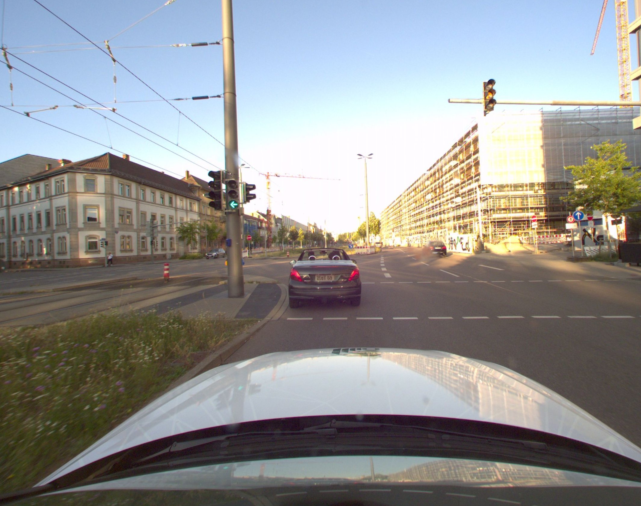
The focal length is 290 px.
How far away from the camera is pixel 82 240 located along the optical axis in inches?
1594

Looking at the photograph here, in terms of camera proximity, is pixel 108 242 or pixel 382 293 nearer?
pixel 382 293

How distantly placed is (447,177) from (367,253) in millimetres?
41304

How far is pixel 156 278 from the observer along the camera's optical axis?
1665 cm

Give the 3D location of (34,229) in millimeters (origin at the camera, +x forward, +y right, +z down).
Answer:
(45625, -39634, -3361)

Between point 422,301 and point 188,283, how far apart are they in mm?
9698

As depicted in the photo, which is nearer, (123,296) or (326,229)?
(123,296)

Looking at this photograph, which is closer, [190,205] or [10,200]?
[10,200]

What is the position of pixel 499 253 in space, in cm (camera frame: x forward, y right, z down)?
(2626, 1729, 10)

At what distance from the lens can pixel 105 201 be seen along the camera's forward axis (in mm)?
41255

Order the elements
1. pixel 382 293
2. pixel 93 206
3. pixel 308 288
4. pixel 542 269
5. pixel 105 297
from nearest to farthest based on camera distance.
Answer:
pixel 308 288 → pixel 382 293 → pixel 105 297 → pixel 542 269 → pixel 93 206

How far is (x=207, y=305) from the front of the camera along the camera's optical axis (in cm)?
754

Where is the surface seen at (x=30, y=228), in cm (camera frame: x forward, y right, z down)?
(4652, -4091, -361)

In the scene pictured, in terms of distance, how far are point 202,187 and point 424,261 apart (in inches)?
2302

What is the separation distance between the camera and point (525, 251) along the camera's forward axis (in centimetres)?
2484

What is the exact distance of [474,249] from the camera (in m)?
28.2

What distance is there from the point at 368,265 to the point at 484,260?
30.0ft

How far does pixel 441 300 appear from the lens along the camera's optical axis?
7.35 metres

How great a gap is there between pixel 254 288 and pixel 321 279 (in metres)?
4.59

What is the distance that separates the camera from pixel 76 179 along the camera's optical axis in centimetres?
4000

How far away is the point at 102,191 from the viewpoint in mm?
41155

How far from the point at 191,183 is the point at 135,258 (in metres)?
26.5

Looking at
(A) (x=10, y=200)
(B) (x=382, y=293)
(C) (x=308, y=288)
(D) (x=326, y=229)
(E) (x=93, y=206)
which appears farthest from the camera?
(A) (x=10, y=200)
